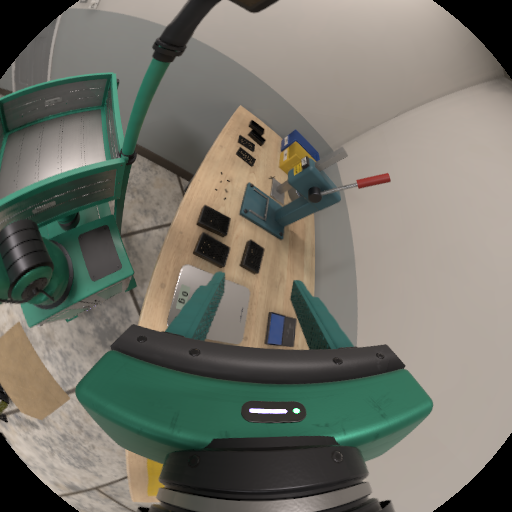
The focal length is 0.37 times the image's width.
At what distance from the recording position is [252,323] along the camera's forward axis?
1.800 feet

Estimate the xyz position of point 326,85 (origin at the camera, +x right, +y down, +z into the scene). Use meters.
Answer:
(0.400, -0.967, 0.695)

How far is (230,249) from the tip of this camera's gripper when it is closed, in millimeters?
375

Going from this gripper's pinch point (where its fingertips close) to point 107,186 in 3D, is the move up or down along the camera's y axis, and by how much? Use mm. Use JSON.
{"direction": "up", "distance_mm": 210}

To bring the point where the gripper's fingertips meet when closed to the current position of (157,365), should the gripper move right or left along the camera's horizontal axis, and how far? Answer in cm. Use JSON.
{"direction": "left", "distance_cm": 3.8}

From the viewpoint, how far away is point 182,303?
41.1 cm

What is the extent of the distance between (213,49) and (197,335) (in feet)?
4.213

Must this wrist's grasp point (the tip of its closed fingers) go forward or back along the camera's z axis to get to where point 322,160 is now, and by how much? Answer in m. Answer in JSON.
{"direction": "forward", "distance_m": 0.256}

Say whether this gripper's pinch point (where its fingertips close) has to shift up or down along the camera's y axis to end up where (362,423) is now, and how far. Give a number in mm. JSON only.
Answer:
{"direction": "down", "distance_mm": 16}

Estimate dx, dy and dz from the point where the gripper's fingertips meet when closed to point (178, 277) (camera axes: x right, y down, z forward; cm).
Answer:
(-19.0, 1.8, 21.9)

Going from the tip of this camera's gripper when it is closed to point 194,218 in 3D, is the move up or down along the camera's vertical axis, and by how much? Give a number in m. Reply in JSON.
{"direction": "up", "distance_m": 0.141}

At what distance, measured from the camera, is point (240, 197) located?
65.5cm

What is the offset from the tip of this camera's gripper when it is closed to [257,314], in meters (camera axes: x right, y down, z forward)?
(0.002, 0.150, 0.365)

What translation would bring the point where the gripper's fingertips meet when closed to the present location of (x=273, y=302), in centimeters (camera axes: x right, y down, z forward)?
(5.7, 12.6, 42.2)

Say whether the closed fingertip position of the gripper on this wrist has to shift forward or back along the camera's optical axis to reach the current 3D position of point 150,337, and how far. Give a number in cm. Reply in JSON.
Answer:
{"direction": "back", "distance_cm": 14.0}

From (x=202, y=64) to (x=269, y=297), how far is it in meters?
1.296

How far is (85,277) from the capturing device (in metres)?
0.363

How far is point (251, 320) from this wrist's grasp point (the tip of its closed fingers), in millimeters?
381

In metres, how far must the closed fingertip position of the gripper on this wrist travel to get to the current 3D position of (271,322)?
0.419

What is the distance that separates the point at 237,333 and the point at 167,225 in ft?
3.816
